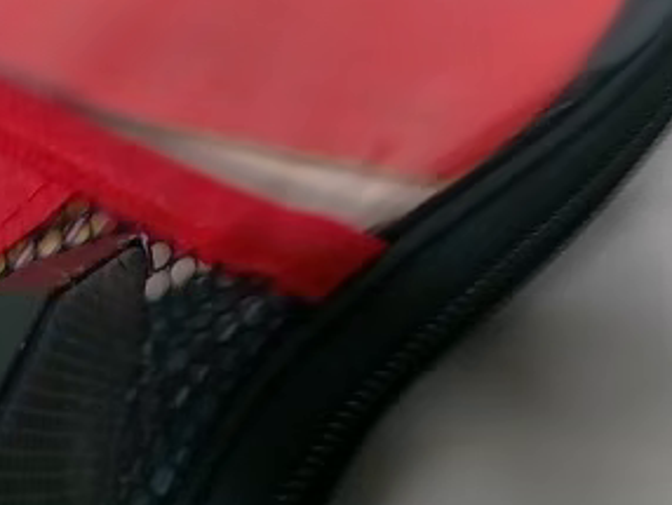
Depth to the spot at (363, 38), please. (Unit: inches) Round it. Leave out the unit.
6
Does the spot at (346, 224) lie beyond 2.5 inches of the camera?
yes
Range to the spot at (421, 231) in inches? Round it. Leave out the unit.
5
What's the depth to the spot at (339, 395) in inches? Round it. Leave out the unit.
5
4.1 inches: is the spot at (137, 52) farther than that from the camera?
yes
Depth to the spot at (485, 102), please. (Unit: inches) Round it. Leave out the unit.
6
